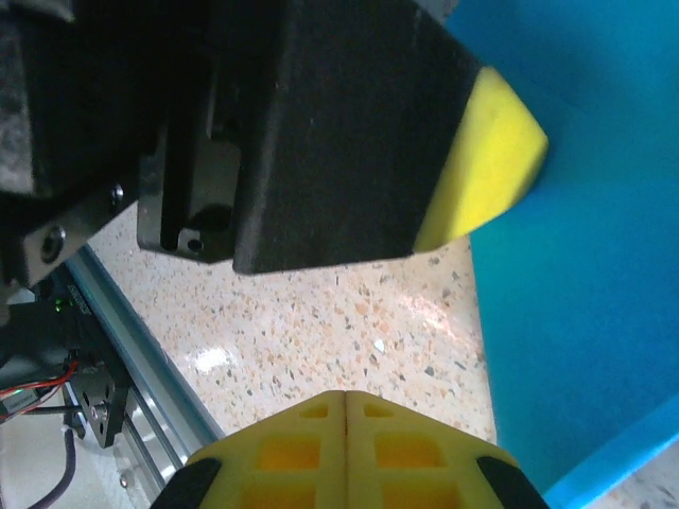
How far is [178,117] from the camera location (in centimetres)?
7.2

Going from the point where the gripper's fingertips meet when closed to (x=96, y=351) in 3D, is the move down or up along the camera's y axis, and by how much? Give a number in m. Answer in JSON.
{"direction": "down", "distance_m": 0.033}

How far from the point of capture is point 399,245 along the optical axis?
80 mm

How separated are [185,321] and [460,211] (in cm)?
18.7

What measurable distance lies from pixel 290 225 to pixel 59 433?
18.48 inches

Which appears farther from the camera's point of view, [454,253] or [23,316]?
[23,316]

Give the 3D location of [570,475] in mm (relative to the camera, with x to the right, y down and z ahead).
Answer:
(55, 52, 98)

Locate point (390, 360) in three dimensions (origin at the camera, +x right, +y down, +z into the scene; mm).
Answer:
(16, 32, 133)

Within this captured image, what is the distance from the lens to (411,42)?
6.1 cm

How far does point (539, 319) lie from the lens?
101mm

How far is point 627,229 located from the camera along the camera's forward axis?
0.088 meters

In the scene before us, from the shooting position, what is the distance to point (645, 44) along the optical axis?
84mm

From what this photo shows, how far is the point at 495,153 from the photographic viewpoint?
0.076 meters

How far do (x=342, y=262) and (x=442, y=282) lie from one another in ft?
0.159

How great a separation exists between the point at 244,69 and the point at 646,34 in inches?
3.20

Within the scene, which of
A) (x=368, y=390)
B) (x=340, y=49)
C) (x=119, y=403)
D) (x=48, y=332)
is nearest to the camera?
(x=340, y=49)

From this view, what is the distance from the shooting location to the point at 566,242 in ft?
0.315

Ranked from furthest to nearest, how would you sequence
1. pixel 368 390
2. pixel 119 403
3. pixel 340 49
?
1. pixel 119 403
2. pixel 368 390
3. pixel 340 49

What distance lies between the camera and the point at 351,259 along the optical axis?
8.0 centimetres

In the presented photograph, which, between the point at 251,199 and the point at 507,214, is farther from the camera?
the point at 507,214

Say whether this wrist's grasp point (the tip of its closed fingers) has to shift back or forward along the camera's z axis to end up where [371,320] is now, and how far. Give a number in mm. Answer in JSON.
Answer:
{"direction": "forward", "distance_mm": 44}

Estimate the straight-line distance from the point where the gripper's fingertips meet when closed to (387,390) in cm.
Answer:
4.4

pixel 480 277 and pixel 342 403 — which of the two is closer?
pixel 342 403

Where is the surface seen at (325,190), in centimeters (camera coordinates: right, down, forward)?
(-0.3, -1.2, 7.2)

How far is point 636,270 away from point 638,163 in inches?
0.89

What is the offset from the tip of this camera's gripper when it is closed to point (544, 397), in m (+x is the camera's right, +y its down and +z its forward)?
(0.049, -0.001, 0.008)

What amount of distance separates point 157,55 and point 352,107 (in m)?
0.031
